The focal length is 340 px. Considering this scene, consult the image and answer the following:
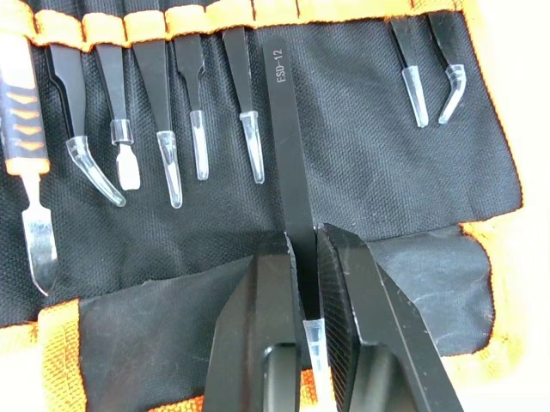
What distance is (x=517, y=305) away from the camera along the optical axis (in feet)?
0.382

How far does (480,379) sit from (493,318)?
0.069ft

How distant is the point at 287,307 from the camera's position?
0.211ft

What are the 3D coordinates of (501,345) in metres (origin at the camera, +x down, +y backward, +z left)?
(0.048, -0.114, -0.078)

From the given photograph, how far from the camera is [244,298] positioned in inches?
2.69

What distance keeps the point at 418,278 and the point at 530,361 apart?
48 mm

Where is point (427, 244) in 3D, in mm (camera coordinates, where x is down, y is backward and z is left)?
(13, -117, -53)

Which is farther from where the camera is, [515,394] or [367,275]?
[515,394]

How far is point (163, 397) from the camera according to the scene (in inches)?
3.73

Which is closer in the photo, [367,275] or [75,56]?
[367,275]

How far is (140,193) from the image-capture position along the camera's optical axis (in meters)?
0.107

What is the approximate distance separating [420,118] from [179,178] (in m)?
0.089

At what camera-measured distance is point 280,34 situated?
12.0 cm

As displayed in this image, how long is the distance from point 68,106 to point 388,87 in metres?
0.108

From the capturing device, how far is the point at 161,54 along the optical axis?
11.1cm

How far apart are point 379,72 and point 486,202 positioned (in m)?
0.062

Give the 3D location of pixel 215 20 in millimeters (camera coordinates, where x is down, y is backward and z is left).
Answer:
(-64, -115, 20)

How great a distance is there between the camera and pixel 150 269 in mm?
104

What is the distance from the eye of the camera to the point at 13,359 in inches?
3.70

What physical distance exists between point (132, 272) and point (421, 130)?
0.111 m

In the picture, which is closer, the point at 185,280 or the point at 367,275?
the point at 367,275
